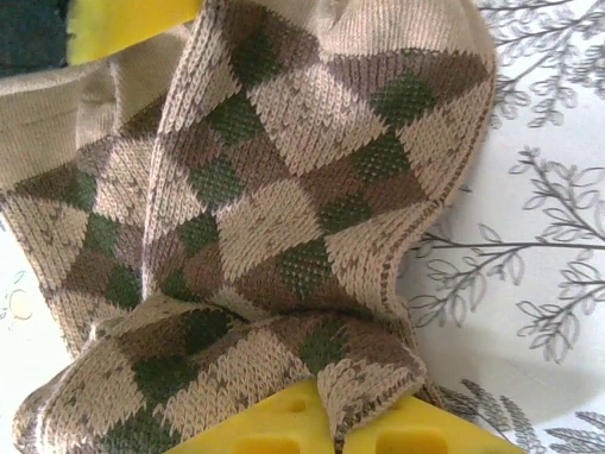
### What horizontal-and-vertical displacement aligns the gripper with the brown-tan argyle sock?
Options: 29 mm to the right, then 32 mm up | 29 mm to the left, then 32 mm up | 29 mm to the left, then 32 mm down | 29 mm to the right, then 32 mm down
29 mm to the left, then 32 mm up

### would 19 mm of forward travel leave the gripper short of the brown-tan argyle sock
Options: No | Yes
Yes

